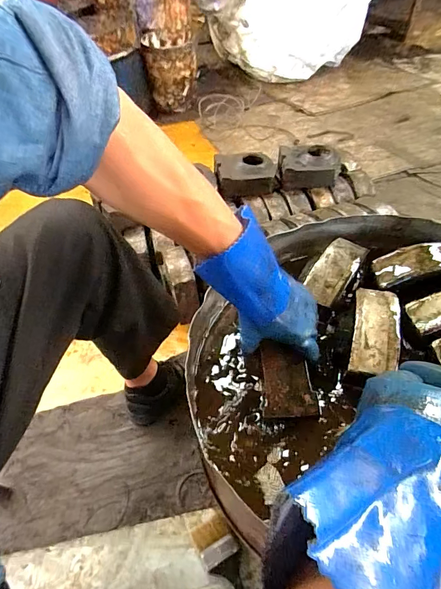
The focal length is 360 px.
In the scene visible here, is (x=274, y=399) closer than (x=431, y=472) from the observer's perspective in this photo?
No

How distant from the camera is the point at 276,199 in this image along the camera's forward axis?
1203mm

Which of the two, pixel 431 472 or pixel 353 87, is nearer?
pixel 431 472

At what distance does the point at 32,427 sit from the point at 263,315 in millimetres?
720

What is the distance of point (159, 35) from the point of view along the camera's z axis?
7.727ft

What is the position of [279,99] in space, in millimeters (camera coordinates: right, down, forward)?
(381, -1256, 2508)

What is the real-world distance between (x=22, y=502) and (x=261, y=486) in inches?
24.02

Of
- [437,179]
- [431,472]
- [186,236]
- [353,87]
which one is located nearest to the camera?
[431,472]

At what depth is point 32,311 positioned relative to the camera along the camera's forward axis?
494 millimetres

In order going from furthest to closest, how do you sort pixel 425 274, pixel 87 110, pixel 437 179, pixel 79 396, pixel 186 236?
1. pixel 437 179
2. pixel 79 396
3. pixel 425 274
4. pixel 186 236
5. pixel 87 110

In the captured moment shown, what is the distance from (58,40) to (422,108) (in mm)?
2444

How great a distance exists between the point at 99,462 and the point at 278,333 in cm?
57.3

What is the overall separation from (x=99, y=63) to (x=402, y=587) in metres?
0.361

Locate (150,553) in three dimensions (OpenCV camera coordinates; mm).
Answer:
(-131, 488, 642)

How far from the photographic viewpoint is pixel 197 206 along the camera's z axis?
37.7 cm

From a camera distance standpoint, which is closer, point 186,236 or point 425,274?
point 186,236

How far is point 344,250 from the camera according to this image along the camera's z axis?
0.630 meters

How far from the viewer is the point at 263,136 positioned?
2.042m

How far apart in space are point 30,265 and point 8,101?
0.284 meters

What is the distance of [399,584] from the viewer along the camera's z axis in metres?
0.135

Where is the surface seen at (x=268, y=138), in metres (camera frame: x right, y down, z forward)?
(0.256, -0.822, 2.030)

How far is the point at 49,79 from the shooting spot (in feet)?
0.867

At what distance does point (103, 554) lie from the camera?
642 mm
